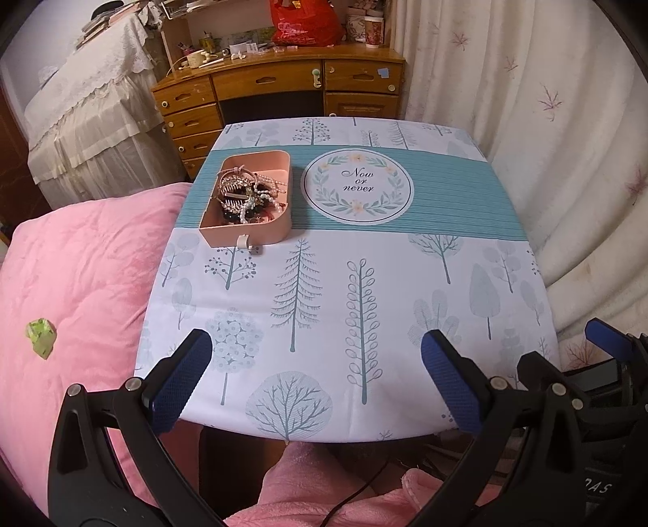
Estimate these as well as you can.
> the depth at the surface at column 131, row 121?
87.7 centimeters.
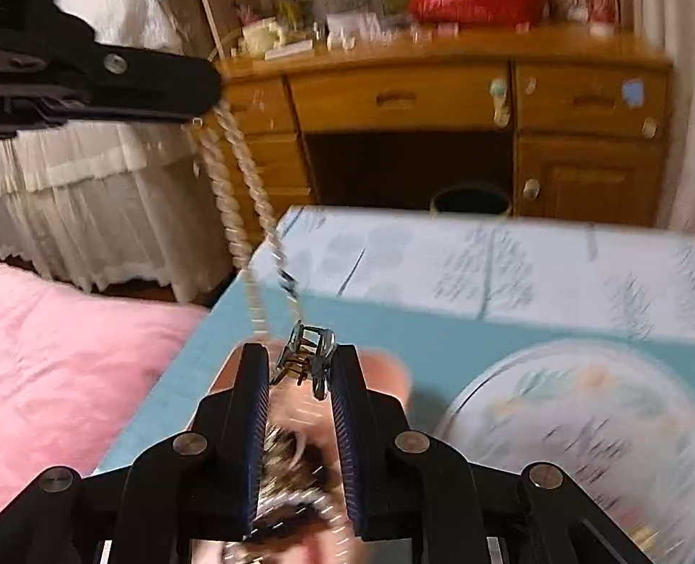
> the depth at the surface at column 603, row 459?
24.4 centimeters.
